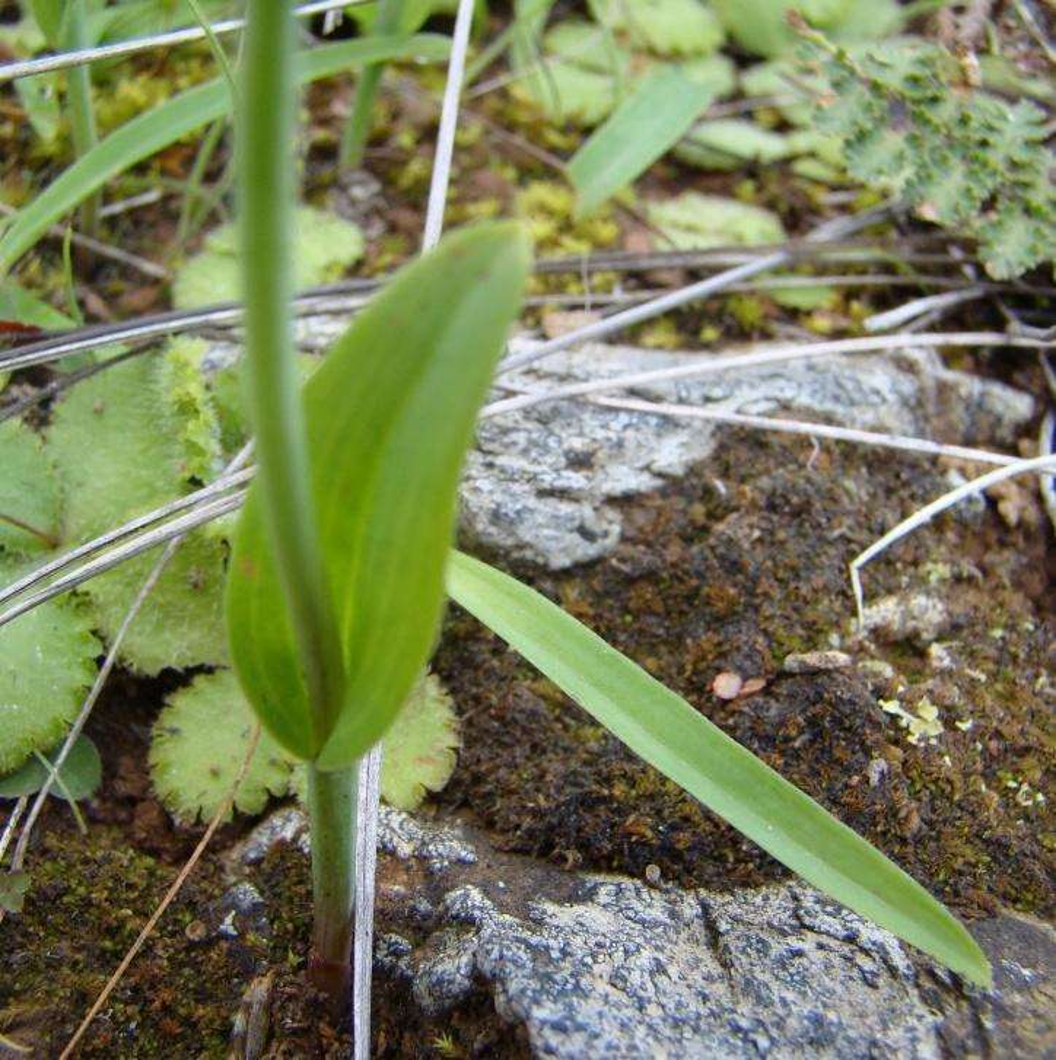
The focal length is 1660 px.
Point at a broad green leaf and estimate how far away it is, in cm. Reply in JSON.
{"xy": [711, 763], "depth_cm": 14.7}
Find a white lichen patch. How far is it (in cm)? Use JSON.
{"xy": [916, 721], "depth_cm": 17.7}
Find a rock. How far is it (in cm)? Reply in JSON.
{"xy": [636, 454], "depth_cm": 20.4}
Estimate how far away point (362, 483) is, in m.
0.129
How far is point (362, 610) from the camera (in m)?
0.132
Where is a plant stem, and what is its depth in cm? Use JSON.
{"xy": [331, 878], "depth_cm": 15.2}
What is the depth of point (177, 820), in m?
0.176
